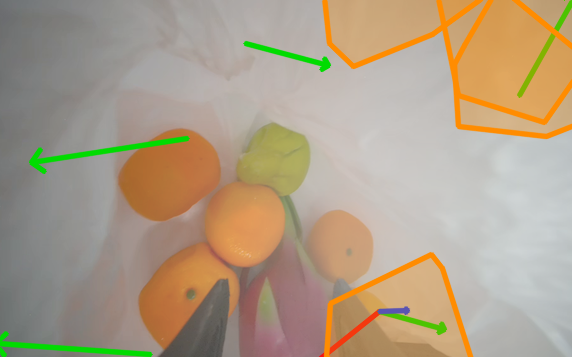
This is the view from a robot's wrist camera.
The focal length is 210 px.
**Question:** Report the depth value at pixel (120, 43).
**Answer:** Around 8.2 inches.

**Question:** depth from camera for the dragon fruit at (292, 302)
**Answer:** I'd say 6.8 inches.

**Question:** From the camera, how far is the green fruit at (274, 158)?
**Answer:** That's 7.6 inches.

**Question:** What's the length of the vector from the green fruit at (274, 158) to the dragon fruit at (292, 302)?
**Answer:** Around 4.5 inches, point to point.

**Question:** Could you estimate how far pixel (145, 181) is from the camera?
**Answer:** 6.1 inches, roughly.

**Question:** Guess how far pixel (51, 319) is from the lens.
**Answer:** Around 6.4 inches.

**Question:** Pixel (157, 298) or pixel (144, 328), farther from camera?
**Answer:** Pixel (144, 328) is the farther one.

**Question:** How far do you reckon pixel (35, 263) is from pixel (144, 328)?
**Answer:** Looks like 3.8 inches.

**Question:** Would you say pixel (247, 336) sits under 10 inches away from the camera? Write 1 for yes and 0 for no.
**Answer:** 1

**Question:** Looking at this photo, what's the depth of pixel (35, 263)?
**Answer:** It's roughly 6.4 inches from the lens.

